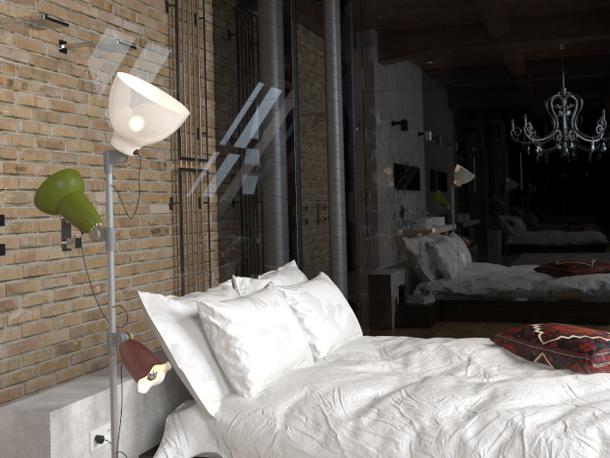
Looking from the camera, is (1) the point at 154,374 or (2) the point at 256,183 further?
(2) the point at 256,183

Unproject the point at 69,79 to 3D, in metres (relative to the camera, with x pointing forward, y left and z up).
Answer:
(2.91, 0.90, 0.57)

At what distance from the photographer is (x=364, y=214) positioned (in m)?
5.95

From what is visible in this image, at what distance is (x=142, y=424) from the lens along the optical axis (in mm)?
2993

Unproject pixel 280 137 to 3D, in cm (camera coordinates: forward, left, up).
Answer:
(492, 16, 59)

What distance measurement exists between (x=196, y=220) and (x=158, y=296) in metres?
0.84

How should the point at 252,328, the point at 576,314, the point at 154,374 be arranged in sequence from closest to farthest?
the point at 154,374 < the point at 252,328 < the point at 576,314

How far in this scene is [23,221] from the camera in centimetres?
267

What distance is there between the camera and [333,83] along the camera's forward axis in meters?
5.73

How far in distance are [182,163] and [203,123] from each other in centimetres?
32

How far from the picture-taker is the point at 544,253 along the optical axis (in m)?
5.49

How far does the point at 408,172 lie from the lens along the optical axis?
581cm

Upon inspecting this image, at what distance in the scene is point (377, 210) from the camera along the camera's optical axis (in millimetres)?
5910

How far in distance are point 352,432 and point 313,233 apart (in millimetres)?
3458

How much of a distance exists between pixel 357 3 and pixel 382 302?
234cm

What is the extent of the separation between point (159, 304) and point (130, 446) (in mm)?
532

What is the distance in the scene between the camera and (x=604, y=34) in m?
5.29

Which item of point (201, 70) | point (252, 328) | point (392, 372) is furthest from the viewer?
point (201, 70)

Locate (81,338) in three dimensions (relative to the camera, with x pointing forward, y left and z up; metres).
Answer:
(2.97, 0.85, -0.42)

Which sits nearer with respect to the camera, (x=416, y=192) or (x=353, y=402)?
(x=353, y=402)

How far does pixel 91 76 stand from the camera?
3032mm

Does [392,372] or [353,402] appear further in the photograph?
[392,372]

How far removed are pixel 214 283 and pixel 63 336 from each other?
1.24 meters
